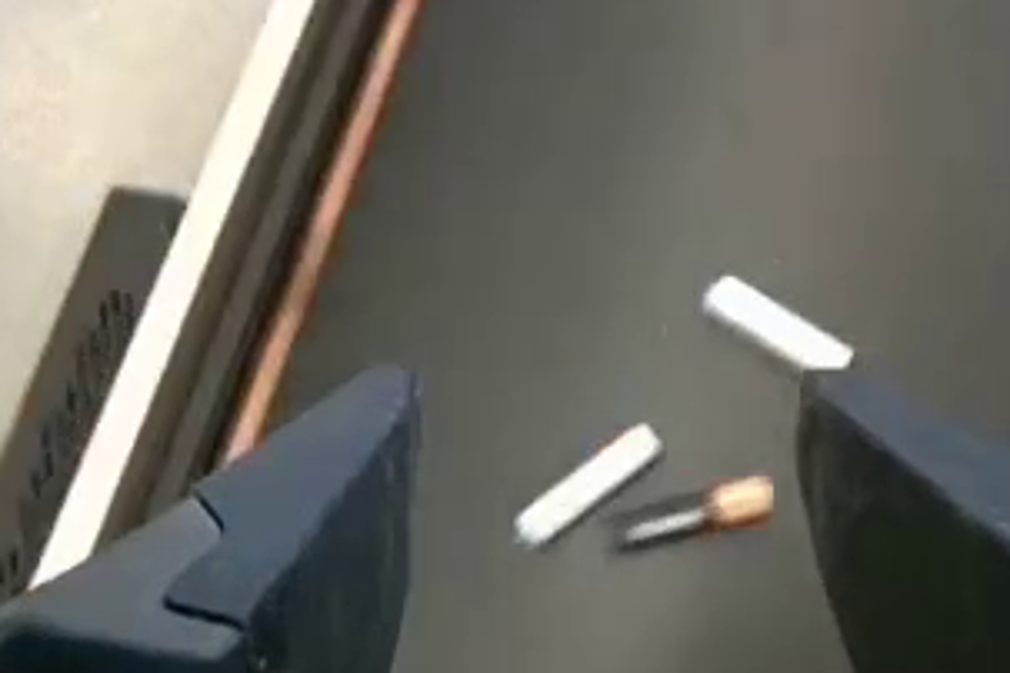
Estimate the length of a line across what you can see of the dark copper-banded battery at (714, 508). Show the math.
Physical size ~ 4.4 cm
Edges: (615, 530), (771, 496)
Size in the image = sqrt((771 - 615)**2 + (530 - 496)**2) = 160 px
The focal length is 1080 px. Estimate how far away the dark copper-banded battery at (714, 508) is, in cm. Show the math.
Distance = focal length * physical size / size in the image = 1080 * 4.4 / 160 = 29.7 cm
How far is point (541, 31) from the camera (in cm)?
37.2
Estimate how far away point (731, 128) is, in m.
0.343
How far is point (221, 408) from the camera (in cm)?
33.6
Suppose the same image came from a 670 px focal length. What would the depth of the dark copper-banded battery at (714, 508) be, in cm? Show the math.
Distance = focal length * physical size / size in the image = 670 * 4.4 / 160 = 18.4 cm
